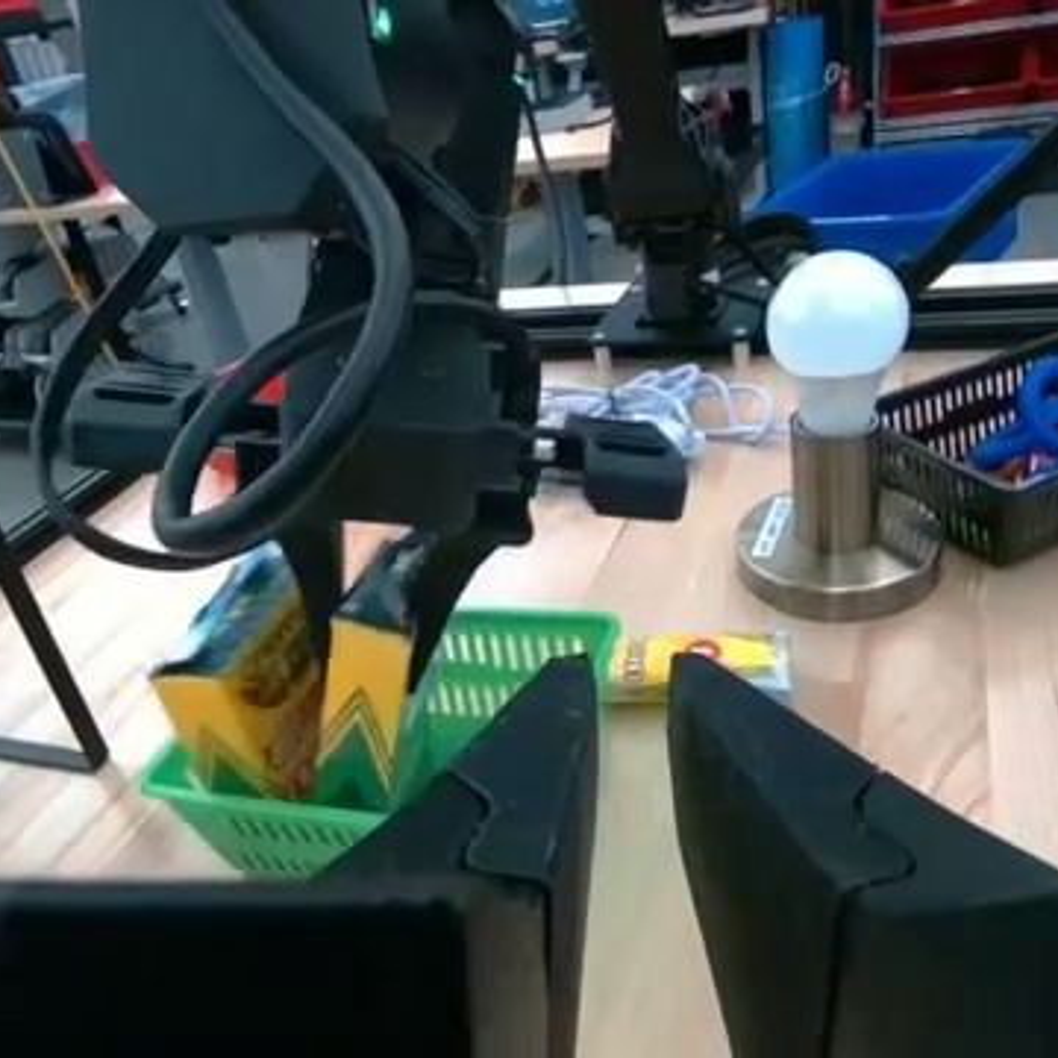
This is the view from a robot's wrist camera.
I need the width of the white bulb.
A) 30 mm
B) 16 mm
C) 54 mm
Answer: C)
Which is more close to camera, the green basket or the white bulb?
A) the white bulb
B) the green basket
Answer: B)
